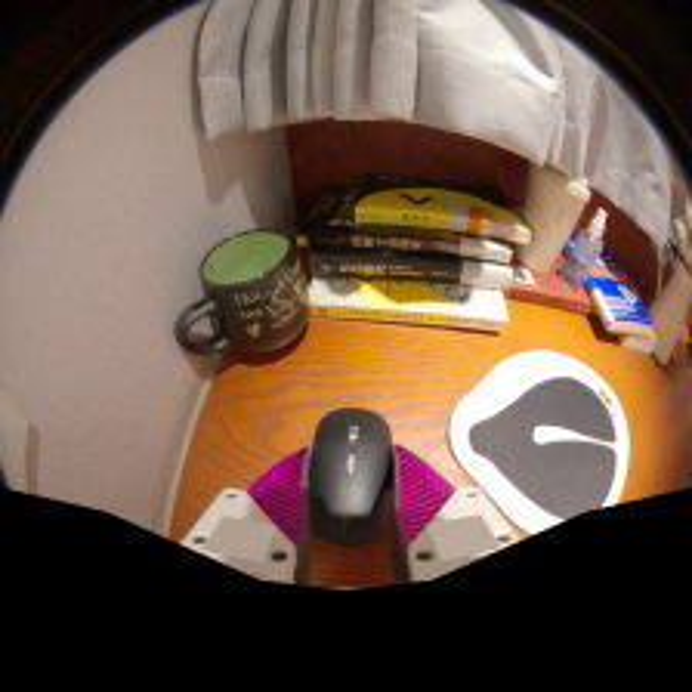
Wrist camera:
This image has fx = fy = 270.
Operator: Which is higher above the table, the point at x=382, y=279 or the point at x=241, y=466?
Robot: The point at x=382, y=279
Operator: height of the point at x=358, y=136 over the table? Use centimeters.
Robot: 14.8 cm
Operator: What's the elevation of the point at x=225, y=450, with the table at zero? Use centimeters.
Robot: 0.0 cm
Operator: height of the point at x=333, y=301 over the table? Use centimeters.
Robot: 2.0 cm
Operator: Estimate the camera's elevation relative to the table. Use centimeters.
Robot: 21.2 cm
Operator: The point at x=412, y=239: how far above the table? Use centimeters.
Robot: 6.8 cm
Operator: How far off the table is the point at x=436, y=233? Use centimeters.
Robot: 7.3 cm
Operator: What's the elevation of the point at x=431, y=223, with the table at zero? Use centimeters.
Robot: 8.0 cm
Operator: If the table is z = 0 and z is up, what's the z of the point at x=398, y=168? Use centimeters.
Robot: 9.7 cm
